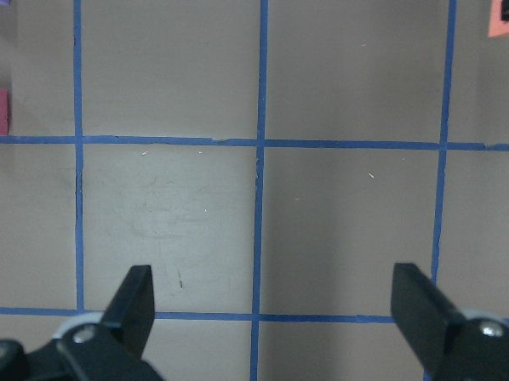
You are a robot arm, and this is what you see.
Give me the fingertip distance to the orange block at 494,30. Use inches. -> 15.5
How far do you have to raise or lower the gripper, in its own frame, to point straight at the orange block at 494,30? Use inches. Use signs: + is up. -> 5.2
